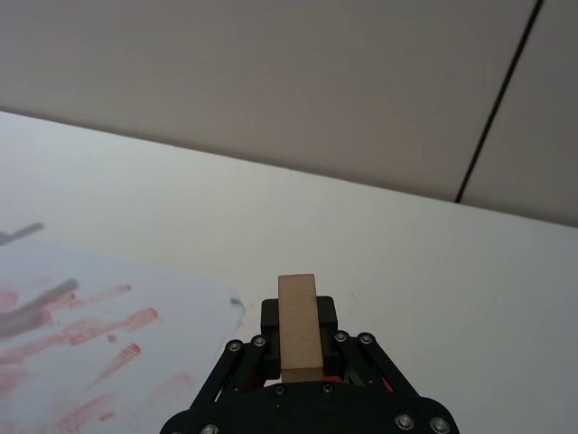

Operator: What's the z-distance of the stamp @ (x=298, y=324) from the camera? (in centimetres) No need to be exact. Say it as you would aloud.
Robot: fifteen centimetres
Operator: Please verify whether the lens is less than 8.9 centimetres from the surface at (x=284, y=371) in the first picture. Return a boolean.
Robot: false
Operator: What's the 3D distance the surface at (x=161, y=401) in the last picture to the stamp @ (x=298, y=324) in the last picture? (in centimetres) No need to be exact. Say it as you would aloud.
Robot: eleven centimetres
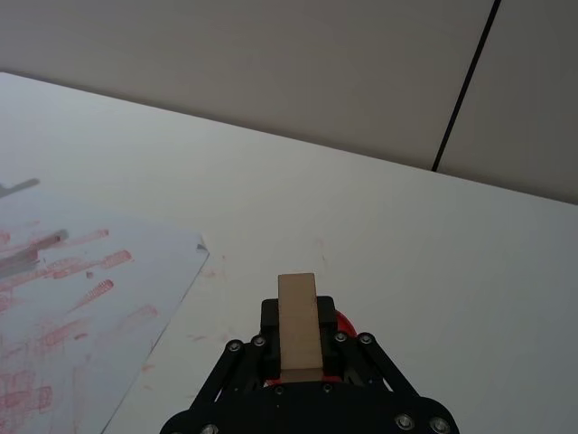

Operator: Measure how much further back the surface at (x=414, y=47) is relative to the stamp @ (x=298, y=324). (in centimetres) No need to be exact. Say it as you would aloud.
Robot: twelve centimetres
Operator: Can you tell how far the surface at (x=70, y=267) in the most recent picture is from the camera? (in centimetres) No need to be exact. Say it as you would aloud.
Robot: twenty-seven centimetres
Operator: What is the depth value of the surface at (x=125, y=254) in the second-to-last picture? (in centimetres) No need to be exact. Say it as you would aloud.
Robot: twenty-eight centimetres
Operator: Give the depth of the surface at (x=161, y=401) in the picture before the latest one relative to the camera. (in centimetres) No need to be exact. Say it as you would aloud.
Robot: twenty centimetres
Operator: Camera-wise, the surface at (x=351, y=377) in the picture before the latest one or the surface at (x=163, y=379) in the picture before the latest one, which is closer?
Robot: the surface at (x=351, y=377) in the picture before the latest one
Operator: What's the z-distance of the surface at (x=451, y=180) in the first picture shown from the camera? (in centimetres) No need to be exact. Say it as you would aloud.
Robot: thirty-two centimetres
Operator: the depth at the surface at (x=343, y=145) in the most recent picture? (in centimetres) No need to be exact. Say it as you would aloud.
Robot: thirty-seven centimetres
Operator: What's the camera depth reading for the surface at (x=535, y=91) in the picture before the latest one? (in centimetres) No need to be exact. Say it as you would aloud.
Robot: twenty-five centimetres
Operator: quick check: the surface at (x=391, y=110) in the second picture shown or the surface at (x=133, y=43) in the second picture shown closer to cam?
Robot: the surface at (x=391, y=110) in the second picture shown
